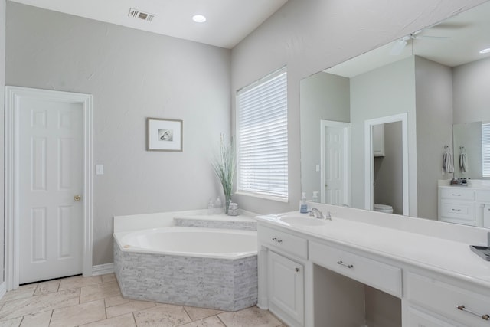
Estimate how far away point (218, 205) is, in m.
3.750
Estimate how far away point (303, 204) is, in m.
2.500
